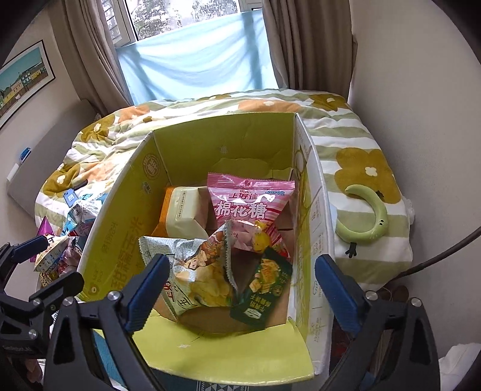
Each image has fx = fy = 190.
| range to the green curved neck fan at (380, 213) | 0.390 metres. |
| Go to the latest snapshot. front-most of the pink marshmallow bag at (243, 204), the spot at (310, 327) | The spot at (310, 327). |
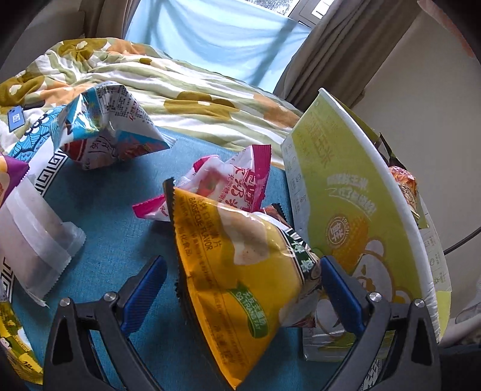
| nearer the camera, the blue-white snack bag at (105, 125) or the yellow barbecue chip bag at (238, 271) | The yellow barbecue chip bag. |
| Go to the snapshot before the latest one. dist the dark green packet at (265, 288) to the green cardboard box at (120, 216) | 0.202 metres. |
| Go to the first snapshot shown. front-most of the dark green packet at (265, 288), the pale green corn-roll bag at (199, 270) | The pale green corn-roll bag. |
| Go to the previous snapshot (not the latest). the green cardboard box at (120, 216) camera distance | 0.205 metres. |
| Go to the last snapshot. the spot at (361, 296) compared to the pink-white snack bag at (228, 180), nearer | The spot at (361, 296). |
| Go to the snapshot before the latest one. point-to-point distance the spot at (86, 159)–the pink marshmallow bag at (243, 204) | 1.141 metres. |
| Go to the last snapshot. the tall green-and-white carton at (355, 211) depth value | 0.117 metres. |
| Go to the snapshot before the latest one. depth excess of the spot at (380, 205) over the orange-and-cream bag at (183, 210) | 0.166 metres. |
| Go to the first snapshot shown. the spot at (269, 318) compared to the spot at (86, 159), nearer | The spot at (269, 318). |
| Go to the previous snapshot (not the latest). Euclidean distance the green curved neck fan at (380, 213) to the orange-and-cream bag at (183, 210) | 0.477 metres. |
